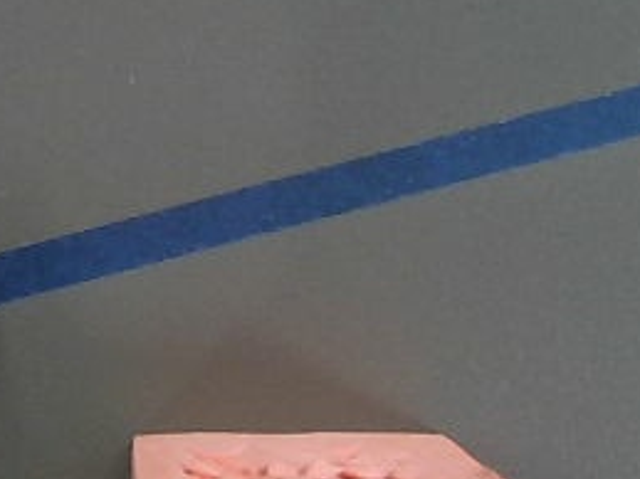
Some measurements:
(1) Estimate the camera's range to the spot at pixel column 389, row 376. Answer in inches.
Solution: 9.2
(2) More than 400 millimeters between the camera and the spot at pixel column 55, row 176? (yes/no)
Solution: No.
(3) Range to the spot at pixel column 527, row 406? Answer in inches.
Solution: 9.4
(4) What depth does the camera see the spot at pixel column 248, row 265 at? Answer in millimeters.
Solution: 227
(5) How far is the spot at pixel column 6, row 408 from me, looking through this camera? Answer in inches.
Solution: 8.6
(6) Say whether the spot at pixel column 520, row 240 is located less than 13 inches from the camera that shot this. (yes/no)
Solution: Yes.
